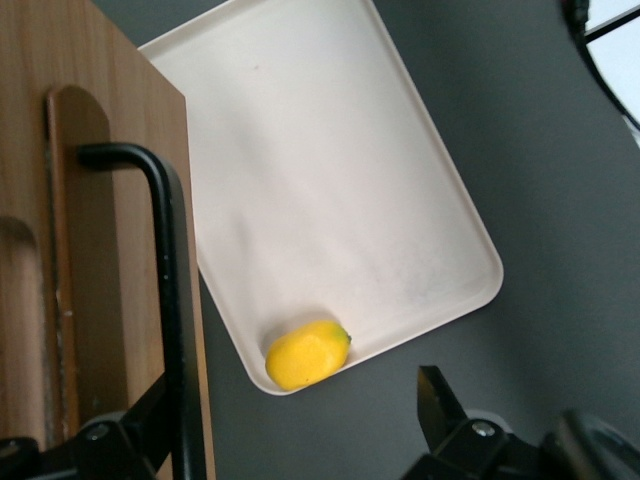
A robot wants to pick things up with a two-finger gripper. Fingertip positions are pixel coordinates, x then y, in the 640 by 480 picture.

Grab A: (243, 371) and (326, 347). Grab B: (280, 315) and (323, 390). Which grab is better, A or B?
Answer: B

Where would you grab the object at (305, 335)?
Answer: [[293, 316], [325, 382]]

